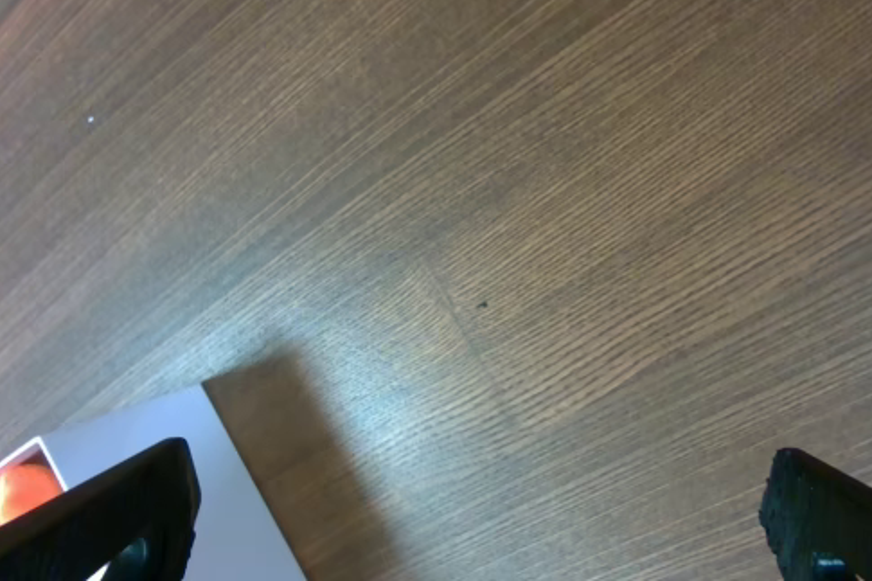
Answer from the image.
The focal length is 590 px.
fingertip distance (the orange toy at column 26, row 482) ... 28.3 cm
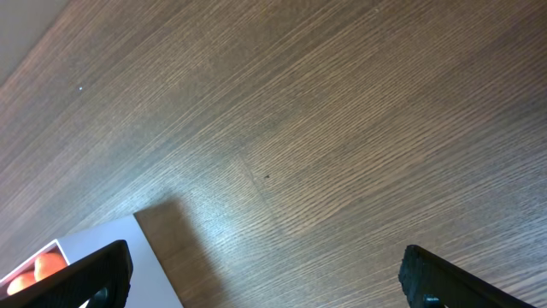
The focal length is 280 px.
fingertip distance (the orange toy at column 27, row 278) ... 32.3 cm
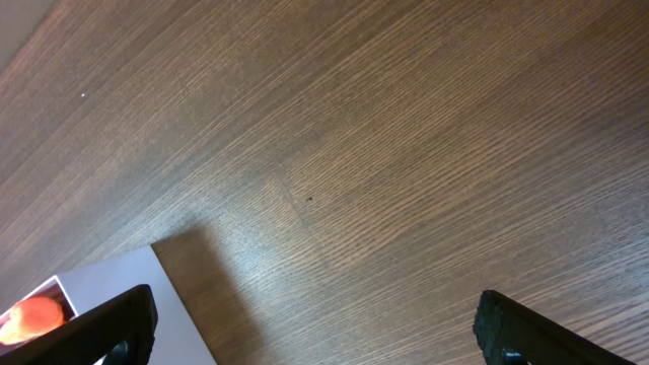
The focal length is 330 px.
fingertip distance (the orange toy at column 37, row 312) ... 30.2 cm
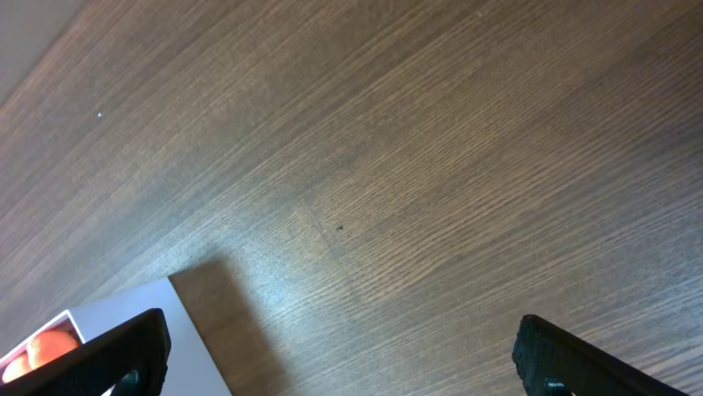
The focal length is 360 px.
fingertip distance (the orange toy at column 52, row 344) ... 29.2 cm
